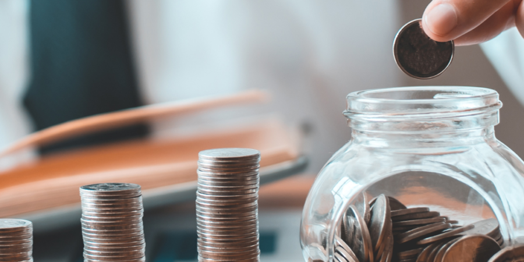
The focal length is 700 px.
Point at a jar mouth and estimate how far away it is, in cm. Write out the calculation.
Position in the image: (421, 103)
Endpoints: (347, 106), (501, 102)
Apparent span = √((501 − 347)² + (106 − 102)²) = 154 px
True span ≈ 5.7 cm
Distance = focal length × true span / apparent span = 700 × 5.7 / 154 = 25.9 cm
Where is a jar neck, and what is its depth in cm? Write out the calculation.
Position in the image: (422, 137)
Endpoints: (351, 138), (494, 136)
Apparent span = √((494 − 351)² + (138 − 136)²) = 143 px
True span ≈ 5.3 cm
Distance = focal length × true span / apparent span = 700 × 5.3 / 143 = 25.9 cm
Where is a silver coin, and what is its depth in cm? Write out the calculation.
Position in the image: (229, 154)
Endpoints: (198, 155), (259, 153)
Apparent span = √((259 − 198)² + (155 − 153)²) = 61 px
True span ≈ 2.6 cm
Distance = focal length × true span / apparent span = 700 × 2.6 / 61 = 29.8 cm
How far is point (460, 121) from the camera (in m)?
0.26
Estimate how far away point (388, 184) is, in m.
0.28
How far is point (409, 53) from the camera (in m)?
0.30
